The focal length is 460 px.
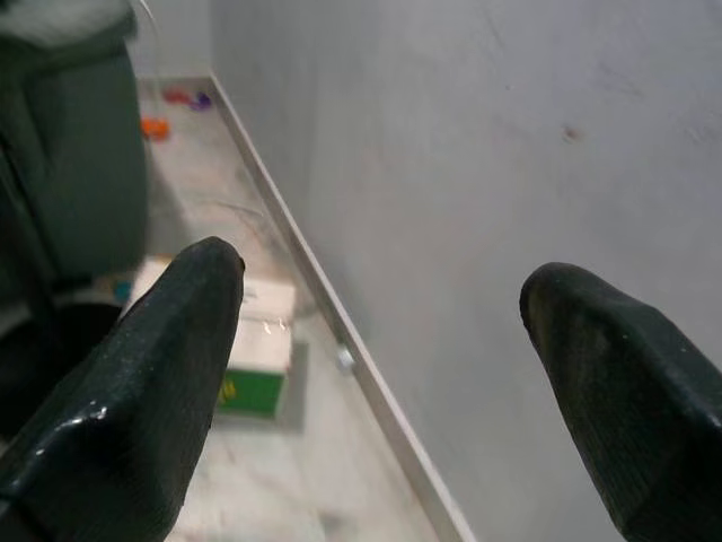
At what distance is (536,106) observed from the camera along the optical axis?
0.45 meters

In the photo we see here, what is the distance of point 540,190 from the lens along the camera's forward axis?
0.46 metres

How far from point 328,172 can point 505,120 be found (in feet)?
1.49

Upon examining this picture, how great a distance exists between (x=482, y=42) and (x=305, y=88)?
48.7 cm

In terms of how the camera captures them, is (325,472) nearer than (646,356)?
No

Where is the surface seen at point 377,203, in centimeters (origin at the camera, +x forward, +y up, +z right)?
(74.6, 10.3, 2.5)

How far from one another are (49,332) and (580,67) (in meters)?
0.87

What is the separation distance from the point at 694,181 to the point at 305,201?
0.77m

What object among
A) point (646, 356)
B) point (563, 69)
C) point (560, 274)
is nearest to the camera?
point (646, 356)

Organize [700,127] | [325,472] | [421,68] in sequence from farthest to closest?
[325,472] → [421,68] → [700,127]

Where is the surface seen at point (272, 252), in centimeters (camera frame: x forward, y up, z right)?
(113.3, 3.7, -22.0)

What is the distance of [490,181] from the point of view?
1.697ft

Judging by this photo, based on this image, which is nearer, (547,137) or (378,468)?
(547,137)

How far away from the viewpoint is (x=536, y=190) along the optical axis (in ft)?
1.52

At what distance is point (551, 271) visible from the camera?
0.310 feet

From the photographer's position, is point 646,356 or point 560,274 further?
point 560,274

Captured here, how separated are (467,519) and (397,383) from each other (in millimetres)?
235

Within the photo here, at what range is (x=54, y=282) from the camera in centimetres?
88.3

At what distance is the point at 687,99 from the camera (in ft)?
1.09

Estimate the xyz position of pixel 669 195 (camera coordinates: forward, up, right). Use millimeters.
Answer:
(356, 56, 240)

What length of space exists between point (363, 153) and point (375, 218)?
109 millimetres

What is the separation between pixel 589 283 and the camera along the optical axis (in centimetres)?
8.3

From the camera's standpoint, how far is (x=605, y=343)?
0.07 m
